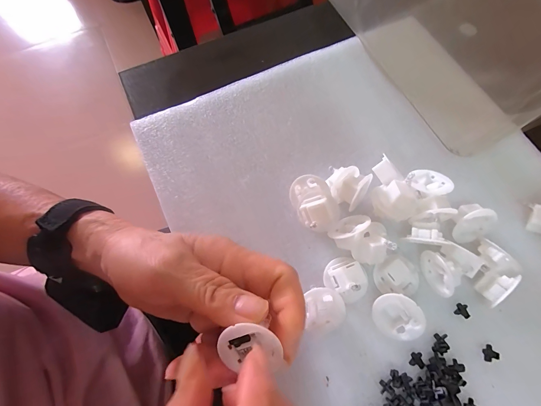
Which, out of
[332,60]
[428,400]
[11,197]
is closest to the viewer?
[428,400]

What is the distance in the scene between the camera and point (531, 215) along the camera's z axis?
8.77 inches

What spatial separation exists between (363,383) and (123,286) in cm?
17.1

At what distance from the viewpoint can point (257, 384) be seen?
0.111 metres

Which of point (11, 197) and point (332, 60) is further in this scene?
point (332, 60)

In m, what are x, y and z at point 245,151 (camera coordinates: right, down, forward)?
(-0.023, -0.047, 0.255)

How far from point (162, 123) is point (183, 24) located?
297mm

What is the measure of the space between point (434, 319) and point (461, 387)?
4.3 centimetres

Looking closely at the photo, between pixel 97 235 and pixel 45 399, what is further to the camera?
pixel 45 399

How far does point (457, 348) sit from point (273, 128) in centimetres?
22.4

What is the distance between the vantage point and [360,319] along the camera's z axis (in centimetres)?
20.6

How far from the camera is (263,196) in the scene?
238mm

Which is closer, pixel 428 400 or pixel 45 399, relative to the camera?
pixel 428 400

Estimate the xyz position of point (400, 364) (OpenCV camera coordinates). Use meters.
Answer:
(0.090, 0.112, 0.195)

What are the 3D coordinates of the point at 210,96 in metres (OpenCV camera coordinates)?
(-0.059, -0.105, 0.276)

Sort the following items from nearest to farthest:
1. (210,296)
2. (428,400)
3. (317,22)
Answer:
1. (210,296)
2. (428,400)
3. (317,22)

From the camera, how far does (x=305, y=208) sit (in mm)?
220

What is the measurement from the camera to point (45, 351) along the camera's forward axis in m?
0.244

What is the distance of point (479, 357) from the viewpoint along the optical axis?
0.642 ft

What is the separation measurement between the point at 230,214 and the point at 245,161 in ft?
0.171

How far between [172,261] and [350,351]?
14.1 cm

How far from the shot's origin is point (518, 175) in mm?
239

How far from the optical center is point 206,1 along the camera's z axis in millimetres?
504
